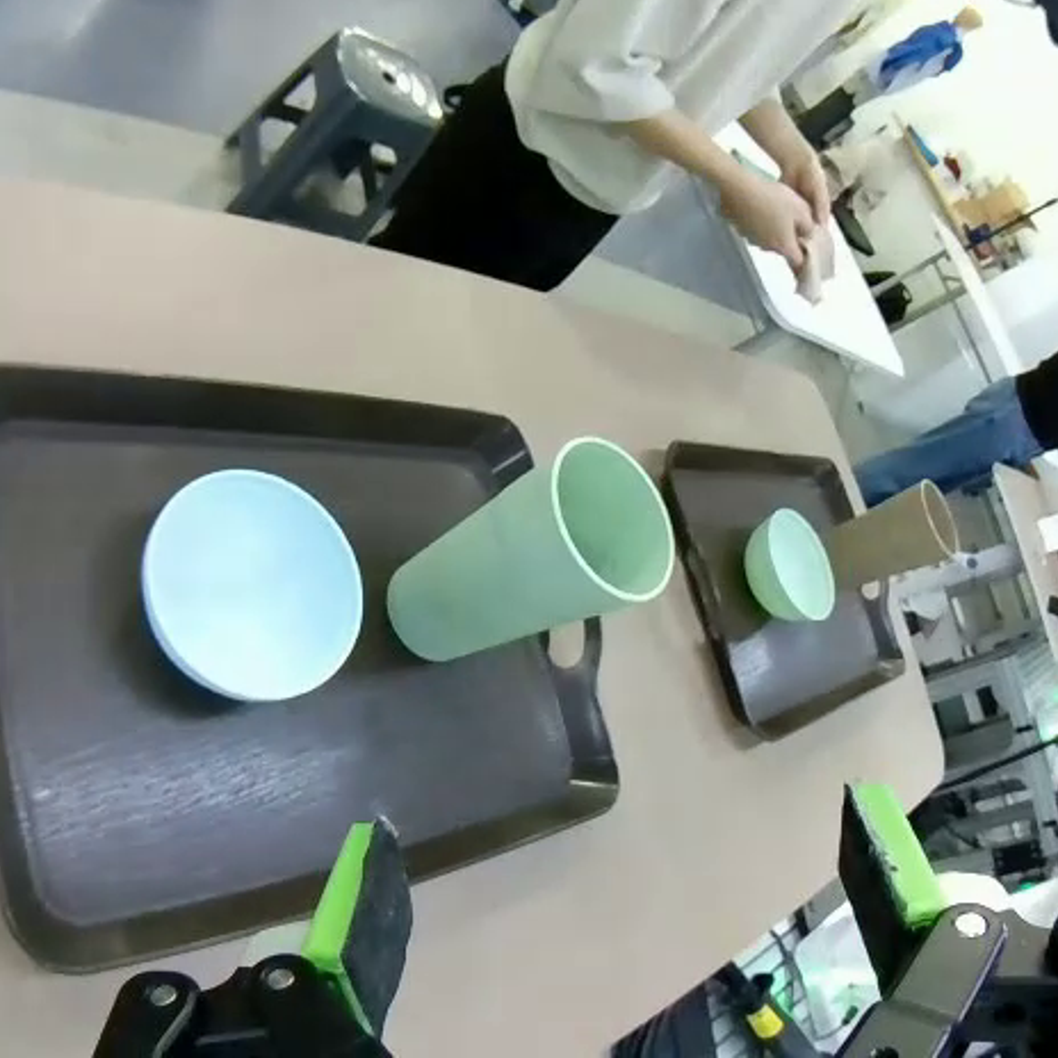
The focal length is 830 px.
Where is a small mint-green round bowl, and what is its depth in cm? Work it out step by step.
Location: (790, 573)
Edges: (769, 515), (804, 619)
Size in the image = √((804 − 769)² + (619 − 515)²) = 110 px
True size ≈ 11.0 cm
Distance = focal length × true size / size in the image = 830 × 11.0 / 110 = 83.0 cm
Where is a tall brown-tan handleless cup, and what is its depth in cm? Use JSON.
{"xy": [906, 534], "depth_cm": 78.8}
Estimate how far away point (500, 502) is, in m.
0.426
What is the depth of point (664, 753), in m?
0.713
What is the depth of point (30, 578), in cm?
34.5
